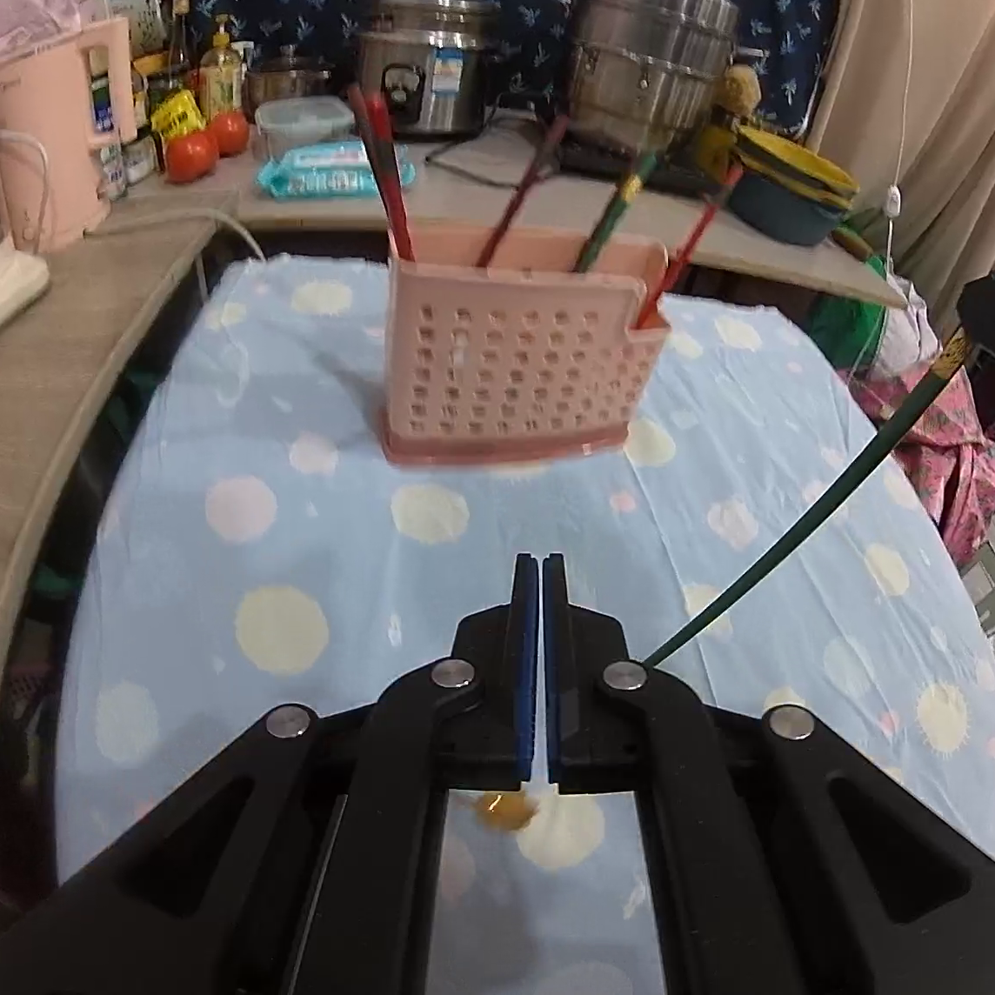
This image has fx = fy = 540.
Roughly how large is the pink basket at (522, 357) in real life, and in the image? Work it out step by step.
Actual size ~ 15.7 cm
Edge pixels: (523, 461), (531, 228)
Size in pixels = sqrt((531 - 523)**2 + (461 - 228)**2) = 233 px
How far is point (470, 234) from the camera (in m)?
0.31
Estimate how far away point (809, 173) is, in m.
0.68
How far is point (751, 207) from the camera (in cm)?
78.4
